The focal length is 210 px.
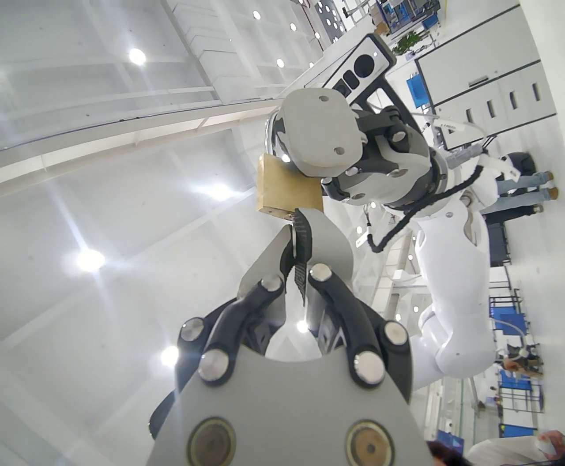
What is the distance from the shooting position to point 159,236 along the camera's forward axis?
2.71m

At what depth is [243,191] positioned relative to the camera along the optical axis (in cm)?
369.0

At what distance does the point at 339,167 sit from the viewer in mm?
115

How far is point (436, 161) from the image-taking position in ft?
0.60

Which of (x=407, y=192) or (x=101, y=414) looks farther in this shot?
(x=101, y=414)

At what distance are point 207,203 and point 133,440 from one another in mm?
3051

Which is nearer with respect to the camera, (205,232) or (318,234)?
(318,234)

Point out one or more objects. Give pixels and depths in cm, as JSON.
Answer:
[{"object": "thin flat silver key", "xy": [295, 243], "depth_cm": 11.7}]

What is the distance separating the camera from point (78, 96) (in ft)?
7.82

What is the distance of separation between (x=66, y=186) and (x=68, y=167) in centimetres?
20.7

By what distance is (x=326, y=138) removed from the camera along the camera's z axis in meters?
0.12

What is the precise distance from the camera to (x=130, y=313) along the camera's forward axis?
2293 millimetres

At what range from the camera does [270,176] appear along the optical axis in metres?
0.12

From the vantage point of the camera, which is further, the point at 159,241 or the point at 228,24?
the point at 228,24

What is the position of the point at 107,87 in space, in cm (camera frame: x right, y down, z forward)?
(-236.1, -181.0, 261.2)

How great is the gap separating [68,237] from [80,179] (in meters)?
0.66

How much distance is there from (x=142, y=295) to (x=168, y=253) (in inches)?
22.99

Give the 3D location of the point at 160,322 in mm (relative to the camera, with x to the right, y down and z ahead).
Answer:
(-1507, 1218, 2486)
